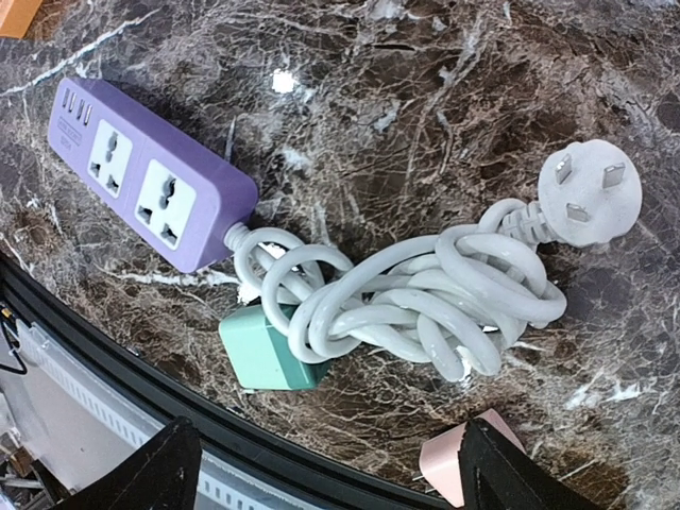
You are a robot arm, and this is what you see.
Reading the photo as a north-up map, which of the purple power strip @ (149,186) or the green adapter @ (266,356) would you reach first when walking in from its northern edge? the purple power strip
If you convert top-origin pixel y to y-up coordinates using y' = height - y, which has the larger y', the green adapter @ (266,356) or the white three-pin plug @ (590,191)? the white three-pin plug
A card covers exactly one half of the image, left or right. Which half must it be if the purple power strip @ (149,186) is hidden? left
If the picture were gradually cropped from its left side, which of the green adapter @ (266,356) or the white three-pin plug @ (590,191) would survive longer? the white three-pin plug
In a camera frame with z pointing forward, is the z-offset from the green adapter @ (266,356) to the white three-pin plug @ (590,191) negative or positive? negative
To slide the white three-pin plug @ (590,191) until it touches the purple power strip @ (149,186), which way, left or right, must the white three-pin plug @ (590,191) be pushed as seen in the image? left
